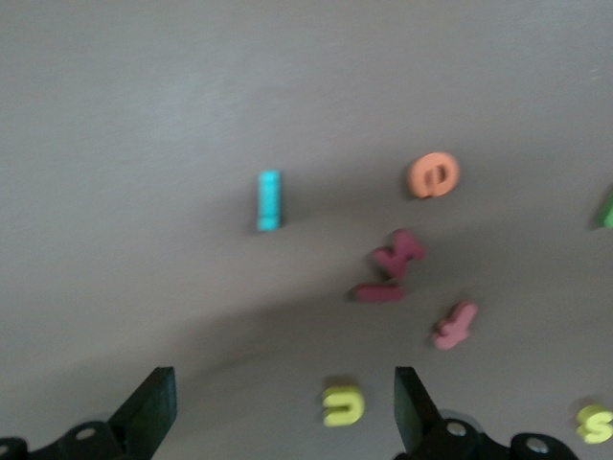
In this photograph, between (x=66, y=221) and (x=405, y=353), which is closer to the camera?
(x=66, y=221)

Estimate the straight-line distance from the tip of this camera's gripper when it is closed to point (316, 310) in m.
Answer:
0.07

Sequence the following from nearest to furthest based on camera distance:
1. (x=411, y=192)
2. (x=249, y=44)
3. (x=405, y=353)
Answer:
(x=249, y=44) < (x=411, y=192) < (x=405, y=353)

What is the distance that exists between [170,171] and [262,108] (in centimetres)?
6.4

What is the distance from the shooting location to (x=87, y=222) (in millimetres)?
215

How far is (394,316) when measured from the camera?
0.786ft

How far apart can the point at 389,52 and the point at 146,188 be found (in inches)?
6.22

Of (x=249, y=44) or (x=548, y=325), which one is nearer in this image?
(x=249, y=44)

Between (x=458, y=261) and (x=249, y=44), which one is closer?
(x=249, y=44)

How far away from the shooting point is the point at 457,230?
230 mm

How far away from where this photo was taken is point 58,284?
0.726 feet

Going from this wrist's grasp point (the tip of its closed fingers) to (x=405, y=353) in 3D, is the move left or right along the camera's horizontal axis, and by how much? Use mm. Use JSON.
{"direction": "right", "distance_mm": 74}

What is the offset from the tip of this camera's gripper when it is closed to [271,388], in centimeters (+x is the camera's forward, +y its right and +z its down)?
(8.1, -1.5, 4.0)

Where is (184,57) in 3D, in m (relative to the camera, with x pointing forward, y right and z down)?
(0.200, -0.068, -0.096)

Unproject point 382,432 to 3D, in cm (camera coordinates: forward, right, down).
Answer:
(25.7, 5.1, 13.8)

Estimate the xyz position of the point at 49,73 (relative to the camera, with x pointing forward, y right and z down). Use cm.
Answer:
(19.8, -14.0, -8.6)

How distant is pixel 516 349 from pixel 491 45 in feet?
0.63

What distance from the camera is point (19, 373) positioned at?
23.1cm

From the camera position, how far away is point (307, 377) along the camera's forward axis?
0.24 meters

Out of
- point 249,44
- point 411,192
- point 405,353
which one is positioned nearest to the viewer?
point 249,44

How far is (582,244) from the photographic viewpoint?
237mm

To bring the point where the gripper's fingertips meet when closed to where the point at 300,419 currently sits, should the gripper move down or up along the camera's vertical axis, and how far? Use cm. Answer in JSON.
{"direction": "down", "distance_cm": 6.4}

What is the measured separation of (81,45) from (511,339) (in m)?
0.31

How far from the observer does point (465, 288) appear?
238 mm

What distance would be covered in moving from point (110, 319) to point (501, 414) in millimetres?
271

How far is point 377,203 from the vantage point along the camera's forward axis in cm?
22.3

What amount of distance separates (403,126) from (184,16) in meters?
0.13
